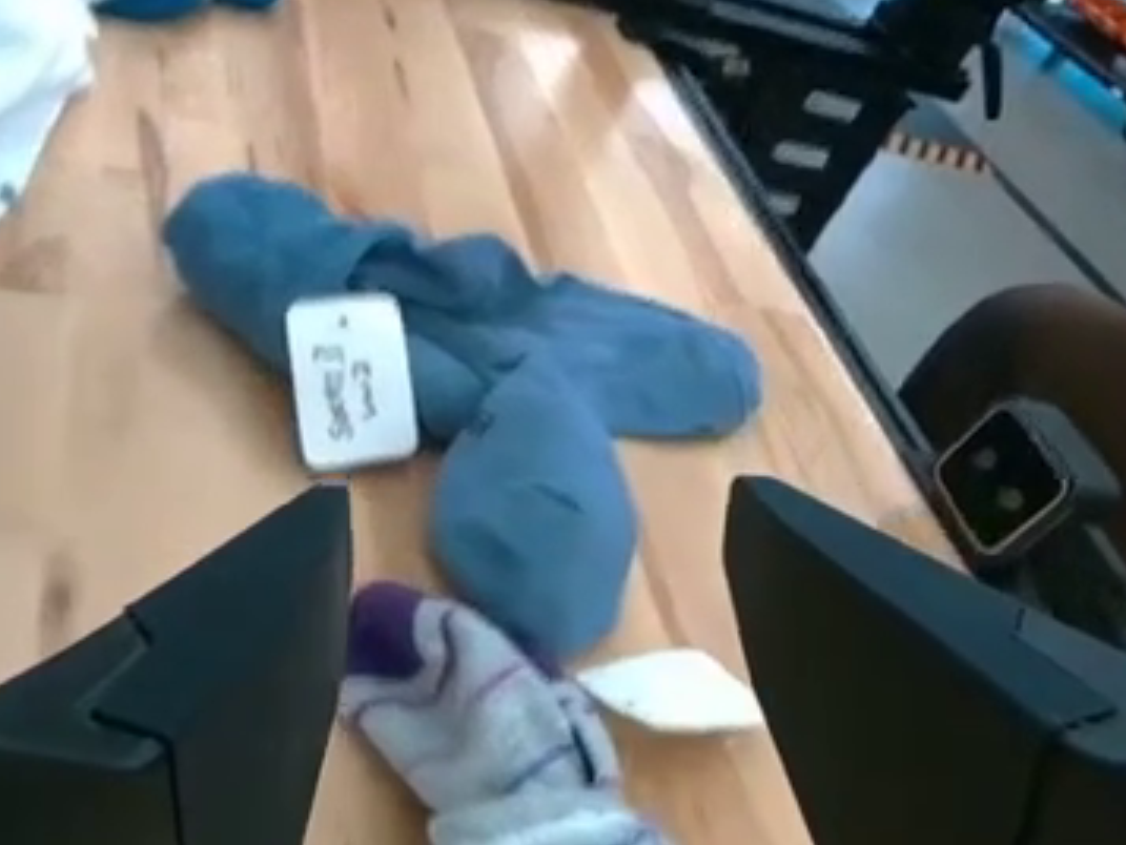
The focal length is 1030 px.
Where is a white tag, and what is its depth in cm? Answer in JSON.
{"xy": [345, 329], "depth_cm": 31.0}
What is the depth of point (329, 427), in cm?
30.7
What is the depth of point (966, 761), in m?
0.065
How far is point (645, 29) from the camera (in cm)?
66.3
